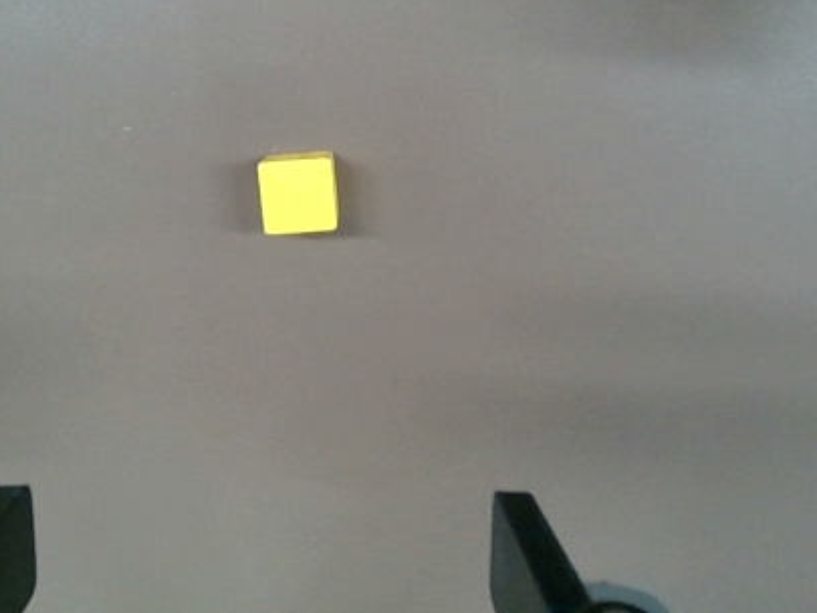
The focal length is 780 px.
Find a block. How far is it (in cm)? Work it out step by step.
Location: (297, 196)
Endpoints: (259, 193), (339, 193)
Size in the image = 339 − 259 = 80 px
Real size ≈ 5.4 cm
Distance from the camera = focal length × real size ÷ size in the image = 780 × 5.4 ÷ 80 = 52.6 cm
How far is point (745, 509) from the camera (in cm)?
60.3
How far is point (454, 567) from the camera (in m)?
0.626
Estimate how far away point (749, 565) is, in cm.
61.2
